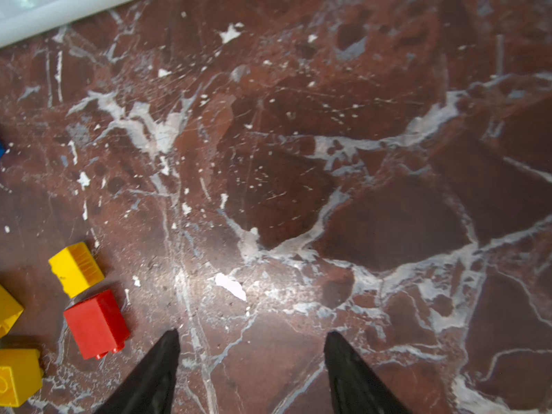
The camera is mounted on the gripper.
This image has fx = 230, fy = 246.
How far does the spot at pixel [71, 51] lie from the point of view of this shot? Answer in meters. Looks like 0.149 meters.
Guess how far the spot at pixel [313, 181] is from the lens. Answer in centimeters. Depth: 15.7 centimeters.
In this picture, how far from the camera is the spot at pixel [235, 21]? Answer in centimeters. Depth: 14.7 centimeters.
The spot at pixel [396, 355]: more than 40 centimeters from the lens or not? no
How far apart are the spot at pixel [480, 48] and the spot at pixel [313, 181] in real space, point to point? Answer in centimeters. ~11.4 centimeters
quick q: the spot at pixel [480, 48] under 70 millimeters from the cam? no
